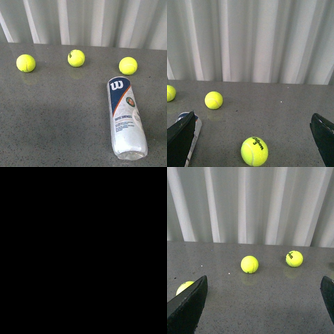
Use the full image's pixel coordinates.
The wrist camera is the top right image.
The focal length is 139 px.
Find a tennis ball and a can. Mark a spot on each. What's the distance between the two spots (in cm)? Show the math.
Tennis ball: at (254, 151), depth ≈ 31.6 cm
Can: at (198, 126), depth ≈ 44.1 cm
Difference across the image ≈ 16.6 cm
Depth difference = 44.1 - 31.6 = 12.5 cm
Distance = √(difference across the image² + depth difference²) = √(16.6² + 12.5²) = 20.8 cm
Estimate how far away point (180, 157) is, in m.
0.08
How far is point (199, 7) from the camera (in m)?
0.56
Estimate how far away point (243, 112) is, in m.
0.52
